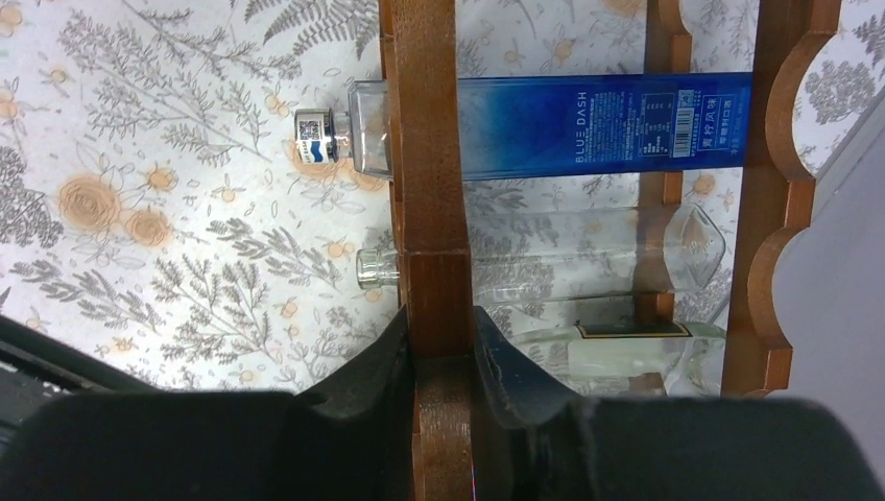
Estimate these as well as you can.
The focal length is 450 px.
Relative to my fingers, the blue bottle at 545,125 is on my right.
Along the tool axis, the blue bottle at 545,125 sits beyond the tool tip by 11.4 centimeters.
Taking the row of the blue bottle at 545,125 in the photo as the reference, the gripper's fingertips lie below it.
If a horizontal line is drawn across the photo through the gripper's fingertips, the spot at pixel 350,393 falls below it.
